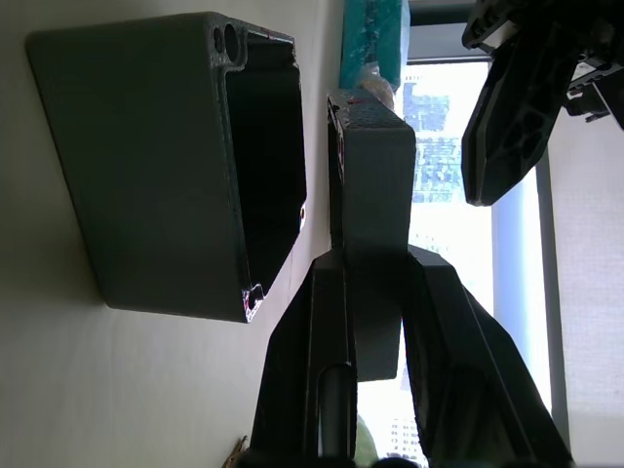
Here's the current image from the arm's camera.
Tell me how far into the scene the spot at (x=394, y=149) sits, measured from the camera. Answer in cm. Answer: The depth is 7.9 cm.
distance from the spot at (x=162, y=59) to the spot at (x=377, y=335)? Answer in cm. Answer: My estimate is 8.2 cm.
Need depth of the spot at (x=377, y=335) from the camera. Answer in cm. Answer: The spot at (x=377, y=335) sits about 9.7 cm away.
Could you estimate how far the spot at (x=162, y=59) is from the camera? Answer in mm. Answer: About 82 mm from the camera.
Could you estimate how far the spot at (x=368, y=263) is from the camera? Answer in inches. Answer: Maybe 3.5 in.
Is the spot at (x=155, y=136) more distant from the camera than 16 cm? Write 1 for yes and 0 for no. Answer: 0
